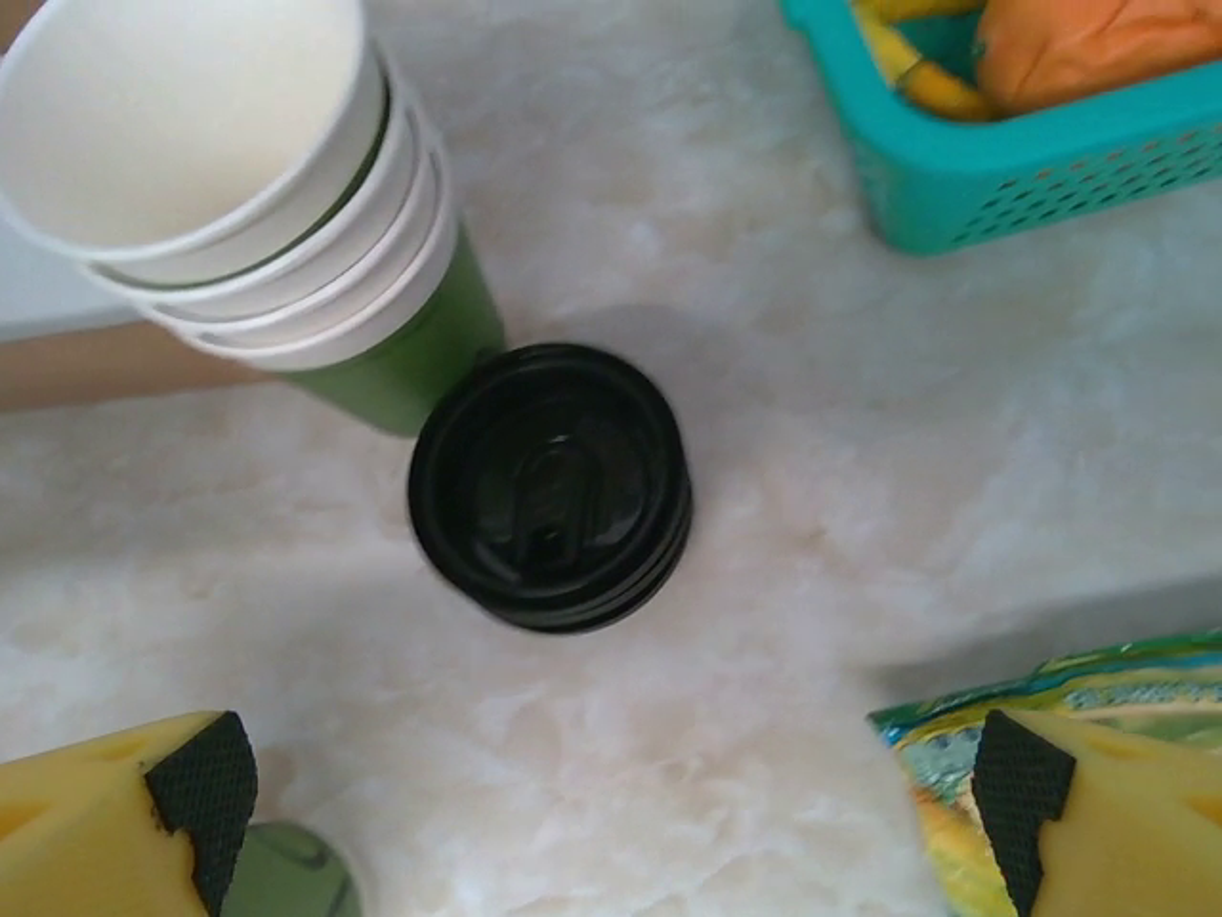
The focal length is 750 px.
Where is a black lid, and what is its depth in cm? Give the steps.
Location: (548, 488)
Opposite edges: (457, 389), (657, 589)
Apparent size = √((657 − 457)² + (589 − 389)²) = 283 px
Physical size ≈ 9.3 cm
Distance from the camera = focal length × physical size / apparent size = 750 × 9.3 / 283 = 24.6 cm
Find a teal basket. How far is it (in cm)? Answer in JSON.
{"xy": [1016, 161], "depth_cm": 18.0}
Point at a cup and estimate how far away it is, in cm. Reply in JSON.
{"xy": [180, 138], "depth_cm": 20.2}
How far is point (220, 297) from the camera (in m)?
0.163
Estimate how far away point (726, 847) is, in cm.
23.9
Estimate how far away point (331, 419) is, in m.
0.307
